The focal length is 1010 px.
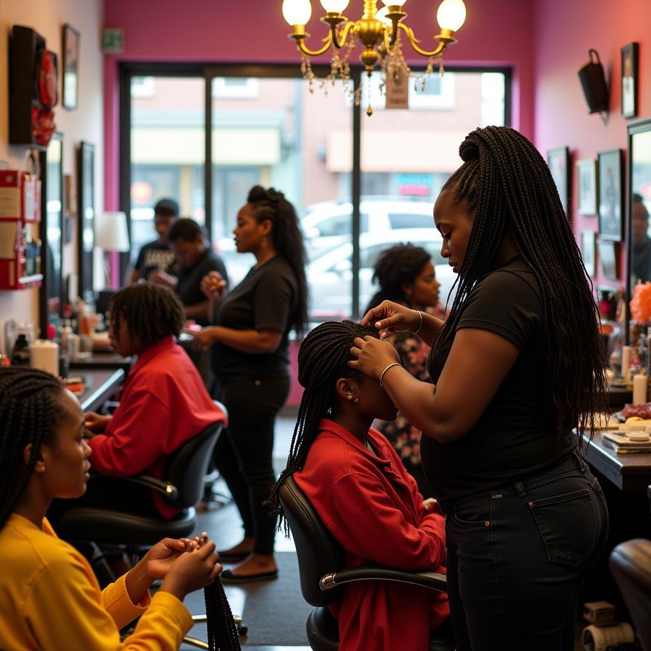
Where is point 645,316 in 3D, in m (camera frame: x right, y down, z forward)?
(1.28, -0.04, 4.07)

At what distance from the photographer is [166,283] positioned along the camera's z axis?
5.96 metres

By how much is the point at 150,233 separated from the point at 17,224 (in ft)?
11.1

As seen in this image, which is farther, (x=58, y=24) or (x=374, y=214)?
(x=374, y=214)

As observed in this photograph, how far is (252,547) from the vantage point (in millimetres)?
4233

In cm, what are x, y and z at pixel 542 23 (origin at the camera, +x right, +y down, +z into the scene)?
(146, -203, 685)

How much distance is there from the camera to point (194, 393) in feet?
10.7

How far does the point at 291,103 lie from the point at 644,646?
6.50 meters

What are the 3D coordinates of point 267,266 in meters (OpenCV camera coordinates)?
(-0.22, -0.23, 3.95)

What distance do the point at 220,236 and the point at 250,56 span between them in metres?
1.33

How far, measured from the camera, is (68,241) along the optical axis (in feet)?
19.0

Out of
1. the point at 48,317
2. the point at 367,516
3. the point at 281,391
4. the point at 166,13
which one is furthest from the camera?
the point at 166,13

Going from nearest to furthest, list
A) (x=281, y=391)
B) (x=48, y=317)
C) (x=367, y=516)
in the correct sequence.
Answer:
1. (x=367, y=516)
2. (x=281, y=391)
3. (x=48, y=317)

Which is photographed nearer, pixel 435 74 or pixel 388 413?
pixel 388 413

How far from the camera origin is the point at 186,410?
3.16 metres

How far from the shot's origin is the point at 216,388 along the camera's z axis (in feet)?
17.2

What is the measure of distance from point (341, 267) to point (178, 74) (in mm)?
1847

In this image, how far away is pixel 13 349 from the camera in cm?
416

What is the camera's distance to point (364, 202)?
7525 mm

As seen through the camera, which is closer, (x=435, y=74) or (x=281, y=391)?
(x=281, y=391)

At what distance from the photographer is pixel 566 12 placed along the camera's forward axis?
20.2ft

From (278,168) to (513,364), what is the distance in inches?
240

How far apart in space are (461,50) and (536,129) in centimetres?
78
